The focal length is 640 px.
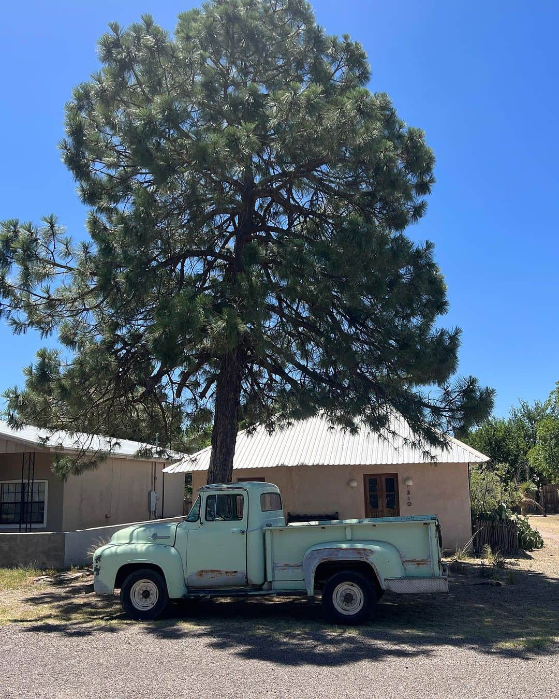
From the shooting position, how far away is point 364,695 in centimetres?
605

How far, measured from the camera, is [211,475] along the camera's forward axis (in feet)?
42.1

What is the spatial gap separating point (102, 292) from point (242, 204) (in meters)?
3.27

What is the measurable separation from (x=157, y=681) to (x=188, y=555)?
3259 millimetres

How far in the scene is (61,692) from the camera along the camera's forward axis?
6305 millimetres

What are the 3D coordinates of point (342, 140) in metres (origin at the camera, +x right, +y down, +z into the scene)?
(1.12, -3.67, 11.23)

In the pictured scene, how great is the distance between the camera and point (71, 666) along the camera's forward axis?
7.23 meters

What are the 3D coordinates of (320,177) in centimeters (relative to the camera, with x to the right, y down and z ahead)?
(80, -336, 1249)

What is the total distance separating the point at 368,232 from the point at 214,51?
4.80 m

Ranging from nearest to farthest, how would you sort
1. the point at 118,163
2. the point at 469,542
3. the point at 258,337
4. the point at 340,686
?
the point at 340,686
the point at 258,337
the point at 118,163
the point at 469,542

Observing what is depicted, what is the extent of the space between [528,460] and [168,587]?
3568 cm

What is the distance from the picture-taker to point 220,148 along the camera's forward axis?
10.4m

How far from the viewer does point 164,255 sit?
39.9 feet

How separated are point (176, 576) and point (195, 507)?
42.3 inches

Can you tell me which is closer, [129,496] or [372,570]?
[372,570]

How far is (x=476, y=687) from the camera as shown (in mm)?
6184

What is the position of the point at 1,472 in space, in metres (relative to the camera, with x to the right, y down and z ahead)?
(-8.60, 3.80, 19.73)

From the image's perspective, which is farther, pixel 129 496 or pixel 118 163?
pixel 129 496

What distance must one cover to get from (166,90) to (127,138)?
1.58 metres

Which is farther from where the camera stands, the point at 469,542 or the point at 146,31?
the point at 469,542

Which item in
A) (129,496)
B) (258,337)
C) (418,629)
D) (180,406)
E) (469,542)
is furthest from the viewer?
(129,496)

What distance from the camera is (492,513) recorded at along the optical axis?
63.6 ft

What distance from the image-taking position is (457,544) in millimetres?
18719
